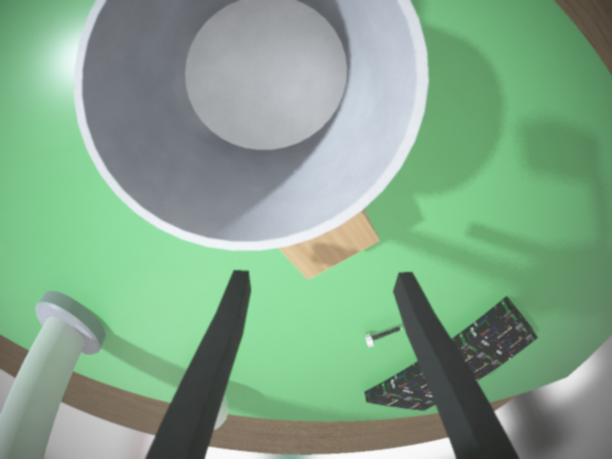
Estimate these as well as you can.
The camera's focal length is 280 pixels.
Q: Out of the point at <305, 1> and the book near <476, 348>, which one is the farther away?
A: The book near <476, 348>.
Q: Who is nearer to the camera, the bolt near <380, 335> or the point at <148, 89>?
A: The point at <148, 89>.
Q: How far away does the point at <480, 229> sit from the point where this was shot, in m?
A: 0.196 m.
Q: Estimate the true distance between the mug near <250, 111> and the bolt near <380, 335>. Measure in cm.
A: 21.8 cm.
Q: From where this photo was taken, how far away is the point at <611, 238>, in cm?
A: 22.4 cm.
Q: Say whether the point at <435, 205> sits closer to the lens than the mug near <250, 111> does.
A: No.
